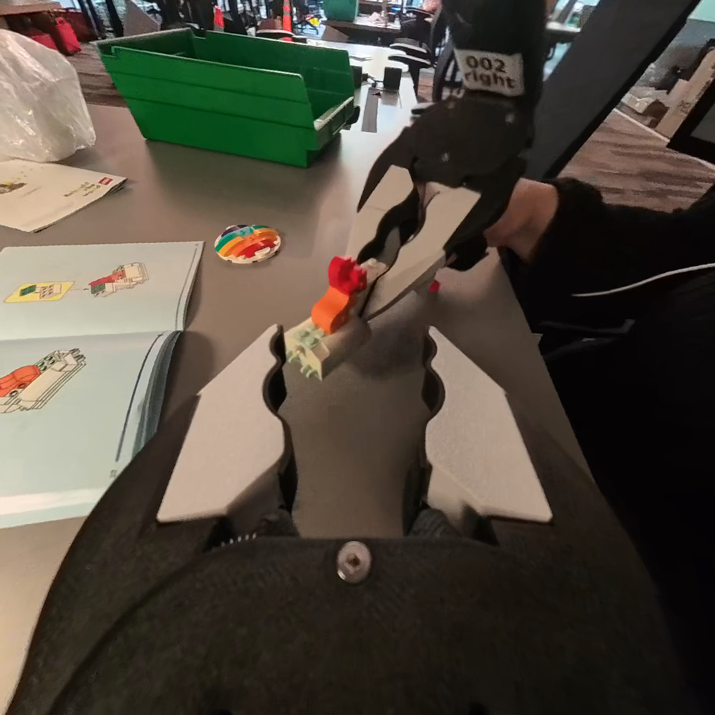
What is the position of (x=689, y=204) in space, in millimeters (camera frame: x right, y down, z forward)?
(2719, -1257, 2460)

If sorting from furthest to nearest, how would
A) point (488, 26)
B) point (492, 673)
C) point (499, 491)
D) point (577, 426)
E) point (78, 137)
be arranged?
point (78, 137) → point (577, 426) → point (488, 26) → point (499, 491) → point (492, 673)

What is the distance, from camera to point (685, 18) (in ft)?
1.628

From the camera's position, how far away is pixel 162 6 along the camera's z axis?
307.1 centimetres

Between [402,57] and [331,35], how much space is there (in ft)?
6.161

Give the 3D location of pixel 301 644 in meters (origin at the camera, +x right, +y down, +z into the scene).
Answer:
(-0.008, 0.040, 0.042)

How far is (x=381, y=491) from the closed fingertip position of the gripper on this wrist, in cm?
9.4

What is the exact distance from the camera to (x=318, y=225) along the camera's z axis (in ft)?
1.129

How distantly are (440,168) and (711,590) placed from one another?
0.930 feet

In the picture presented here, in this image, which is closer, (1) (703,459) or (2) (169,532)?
(2) (169,532)

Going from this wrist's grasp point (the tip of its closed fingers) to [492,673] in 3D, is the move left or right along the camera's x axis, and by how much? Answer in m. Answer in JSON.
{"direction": "right", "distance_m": 0.018}

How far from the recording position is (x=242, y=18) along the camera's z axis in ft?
4.714

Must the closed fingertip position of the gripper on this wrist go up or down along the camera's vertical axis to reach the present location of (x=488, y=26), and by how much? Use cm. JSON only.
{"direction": "up", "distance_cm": 14.5}

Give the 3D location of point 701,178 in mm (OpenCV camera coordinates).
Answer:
(3270, -1700, 2849)

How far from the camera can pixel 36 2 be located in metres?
2.060

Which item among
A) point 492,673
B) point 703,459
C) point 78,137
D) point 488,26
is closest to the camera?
point 492,673

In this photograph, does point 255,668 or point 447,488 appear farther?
point 447,488

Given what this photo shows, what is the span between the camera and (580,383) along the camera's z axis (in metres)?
0.287

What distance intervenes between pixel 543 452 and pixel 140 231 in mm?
392

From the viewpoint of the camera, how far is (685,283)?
0.248 meters

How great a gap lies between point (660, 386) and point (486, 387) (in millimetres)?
209

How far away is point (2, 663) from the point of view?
0.120 meters

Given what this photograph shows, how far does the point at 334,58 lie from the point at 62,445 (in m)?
0.626

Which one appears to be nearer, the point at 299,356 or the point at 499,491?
the point at 499,491

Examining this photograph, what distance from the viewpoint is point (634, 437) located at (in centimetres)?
21.3

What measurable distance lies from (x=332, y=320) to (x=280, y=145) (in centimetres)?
38.1

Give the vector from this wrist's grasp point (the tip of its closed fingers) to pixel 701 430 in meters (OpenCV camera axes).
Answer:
(0.204, 0.058, 0.026)
